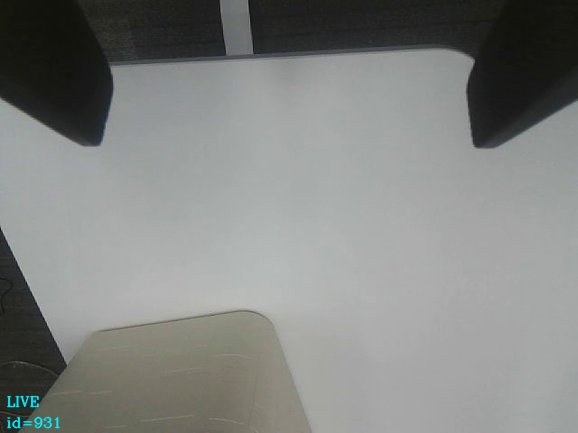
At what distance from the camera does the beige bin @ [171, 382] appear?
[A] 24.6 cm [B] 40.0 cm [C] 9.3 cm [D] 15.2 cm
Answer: B
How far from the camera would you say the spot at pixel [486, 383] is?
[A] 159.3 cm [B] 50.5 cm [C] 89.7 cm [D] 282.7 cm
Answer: B
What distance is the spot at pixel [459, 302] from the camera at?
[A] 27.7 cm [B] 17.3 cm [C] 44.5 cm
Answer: C
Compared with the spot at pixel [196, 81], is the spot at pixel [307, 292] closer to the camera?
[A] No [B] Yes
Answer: A
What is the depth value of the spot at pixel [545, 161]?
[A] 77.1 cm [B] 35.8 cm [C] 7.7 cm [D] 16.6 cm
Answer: B
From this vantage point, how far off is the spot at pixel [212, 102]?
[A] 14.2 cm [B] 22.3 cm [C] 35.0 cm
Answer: C
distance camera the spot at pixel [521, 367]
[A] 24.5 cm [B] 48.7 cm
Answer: B
